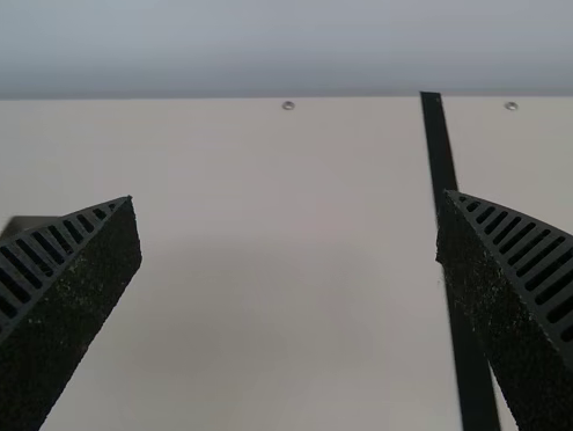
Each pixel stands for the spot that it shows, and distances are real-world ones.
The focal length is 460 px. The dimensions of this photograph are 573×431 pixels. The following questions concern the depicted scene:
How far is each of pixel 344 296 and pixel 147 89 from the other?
419 millimetres

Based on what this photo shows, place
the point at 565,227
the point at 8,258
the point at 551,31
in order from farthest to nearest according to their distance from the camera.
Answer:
the point at 551,31 > the point at 565,227 > the point at 8,258

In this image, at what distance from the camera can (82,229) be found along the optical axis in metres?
0.106

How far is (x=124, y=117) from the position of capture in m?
0.558

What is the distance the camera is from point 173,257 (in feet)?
1.337

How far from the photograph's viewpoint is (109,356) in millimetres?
352

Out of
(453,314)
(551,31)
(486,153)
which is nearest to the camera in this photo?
(453,314)

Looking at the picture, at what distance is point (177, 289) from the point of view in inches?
15.17

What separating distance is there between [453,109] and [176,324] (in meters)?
0.374

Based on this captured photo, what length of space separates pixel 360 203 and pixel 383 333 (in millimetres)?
134

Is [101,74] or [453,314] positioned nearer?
[453,314]

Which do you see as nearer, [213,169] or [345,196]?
[345,196]

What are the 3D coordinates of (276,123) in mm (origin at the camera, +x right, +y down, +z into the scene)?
(-11, -105, 521)

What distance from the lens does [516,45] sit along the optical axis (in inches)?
20.48

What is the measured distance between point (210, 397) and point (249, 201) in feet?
0.616

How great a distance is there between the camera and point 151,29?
0.565m

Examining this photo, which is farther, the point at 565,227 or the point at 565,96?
the point at 565,96

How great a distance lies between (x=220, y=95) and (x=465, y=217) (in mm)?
554

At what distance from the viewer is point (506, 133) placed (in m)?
0.472

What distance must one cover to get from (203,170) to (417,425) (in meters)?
0.314

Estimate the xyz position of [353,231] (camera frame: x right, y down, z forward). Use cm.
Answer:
(6.1, 1.4, 40.6)

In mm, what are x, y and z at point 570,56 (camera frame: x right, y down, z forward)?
(341, -192, 519)

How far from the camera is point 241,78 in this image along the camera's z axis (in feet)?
1.958
